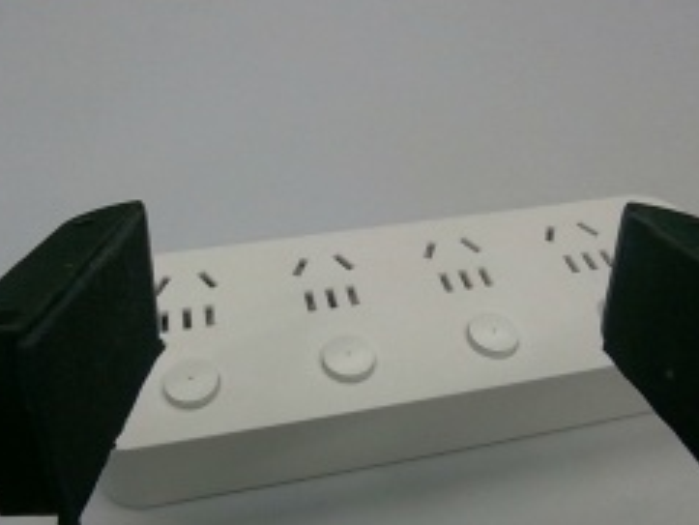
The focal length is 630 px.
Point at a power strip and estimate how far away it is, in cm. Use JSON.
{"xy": [387, 343], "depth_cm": 17.8}
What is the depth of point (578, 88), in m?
0.34
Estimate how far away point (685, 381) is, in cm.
8.9
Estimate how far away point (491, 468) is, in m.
0.18
